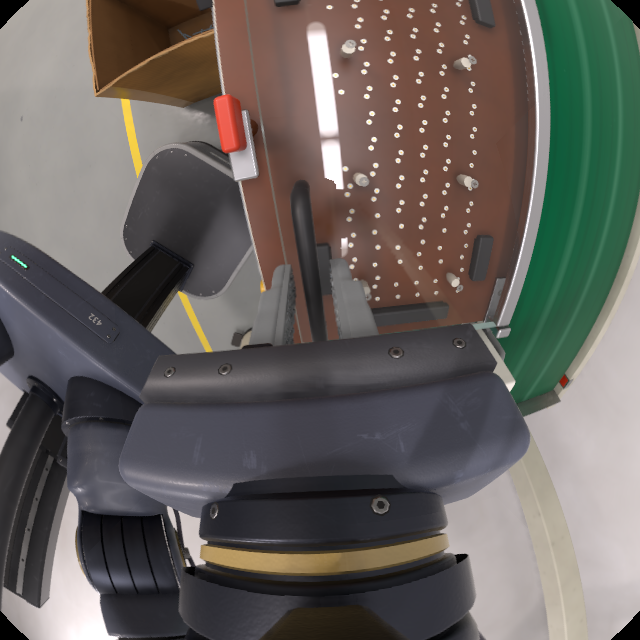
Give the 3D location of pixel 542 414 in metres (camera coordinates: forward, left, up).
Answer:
(0.731, -0.898, -0.381)

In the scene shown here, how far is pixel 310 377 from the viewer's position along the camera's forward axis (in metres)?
0.068

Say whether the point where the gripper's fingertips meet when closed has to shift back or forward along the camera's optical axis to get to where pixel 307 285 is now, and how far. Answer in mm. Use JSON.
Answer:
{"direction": "back", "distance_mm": 24}

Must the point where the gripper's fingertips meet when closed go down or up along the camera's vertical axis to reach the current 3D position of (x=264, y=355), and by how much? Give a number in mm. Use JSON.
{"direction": "down", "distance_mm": 39}

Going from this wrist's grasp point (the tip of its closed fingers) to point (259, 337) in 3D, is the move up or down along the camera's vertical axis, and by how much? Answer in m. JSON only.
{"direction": "down", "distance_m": 0.035}

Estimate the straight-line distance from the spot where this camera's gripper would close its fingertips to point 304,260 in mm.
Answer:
34

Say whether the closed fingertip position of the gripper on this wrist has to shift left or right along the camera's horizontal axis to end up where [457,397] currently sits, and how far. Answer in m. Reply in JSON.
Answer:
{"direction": "right", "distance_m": 0.039}

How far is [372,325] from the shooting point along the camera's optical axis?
0.102 meters

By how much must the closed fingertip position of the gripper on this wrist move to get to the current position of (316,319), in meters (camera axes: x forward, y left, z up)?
(-0.011, -0.003, -0.028)

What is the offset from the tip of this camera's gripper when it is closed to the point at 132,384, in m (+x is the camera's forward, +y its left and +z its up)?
(0.052, 0.187, -0.094)

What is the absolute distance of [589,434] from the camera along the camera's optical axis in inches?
18.24

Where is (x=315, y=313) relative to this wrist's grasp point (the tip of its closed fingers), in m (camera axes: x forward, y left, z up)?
(-0.013, -0.002, -0.024)

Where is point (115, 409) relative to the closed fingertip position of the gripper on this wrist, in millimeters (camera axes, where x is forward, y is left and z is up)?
(36, 204, -119)

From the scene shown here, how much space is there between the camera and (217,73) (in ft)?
1.480

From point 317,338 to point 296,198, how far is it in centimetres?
8.4

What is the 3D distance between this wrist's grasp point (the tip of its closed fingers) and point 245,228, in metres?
0.674

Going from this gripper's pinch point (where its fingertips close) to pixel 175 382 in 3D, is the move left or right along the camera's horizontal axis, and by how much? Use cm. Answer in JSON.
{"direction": "left", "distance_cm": 4.0}

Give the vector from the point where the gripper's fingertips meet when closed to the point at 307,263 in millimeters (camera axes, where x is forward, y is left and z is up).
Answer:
(-33, 1, 0)
